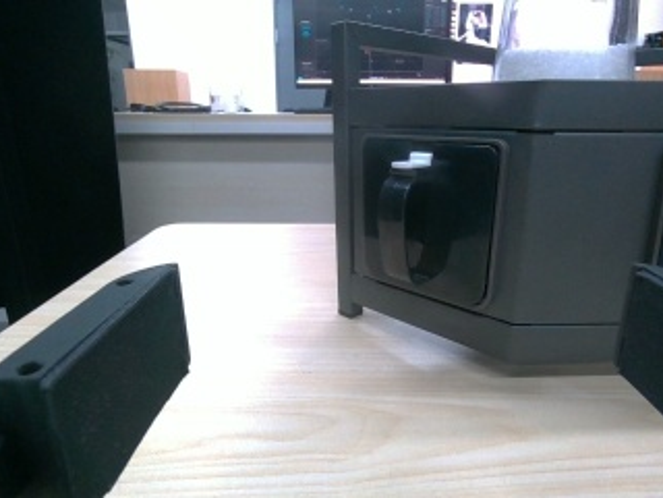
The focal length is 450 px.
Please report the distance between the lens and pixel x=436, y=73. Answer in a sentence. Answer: The range from the camera to pixel x=436, y=73 is 179.7 cm.
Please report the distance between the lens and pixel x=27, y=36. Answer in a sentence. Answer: The range from the camera to pixel x=27, y=36 is 121.8 cm.
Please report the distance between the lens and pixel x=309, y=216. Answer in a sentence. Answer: The range from the camera to pixel x=309, y=216 is 167.7 cm.
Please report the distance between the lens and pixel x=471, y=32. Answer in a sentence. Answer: The range from the camera to pixel x=471, y=32 is 173.1 cm.
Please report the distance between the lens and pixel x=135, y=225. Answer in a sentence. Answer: The range from the camera to pixel x=135, y=225 is 170.7 cm.
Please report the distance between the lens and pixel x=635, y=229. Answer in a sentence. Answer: The range from the camera to pixel x=635, y=229 is 24.1 cm.
